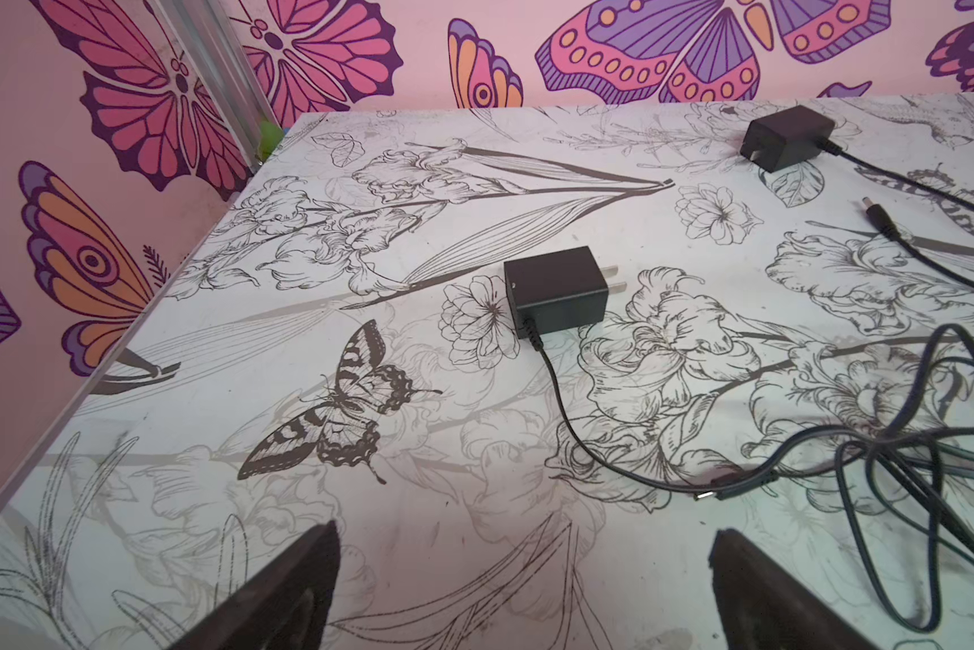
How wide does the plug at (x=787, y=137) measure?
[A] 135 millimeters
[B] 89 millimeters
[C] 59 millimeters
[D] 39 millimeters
D
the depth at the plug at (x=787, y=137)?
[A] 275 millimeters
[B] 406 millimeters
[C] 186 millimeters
A
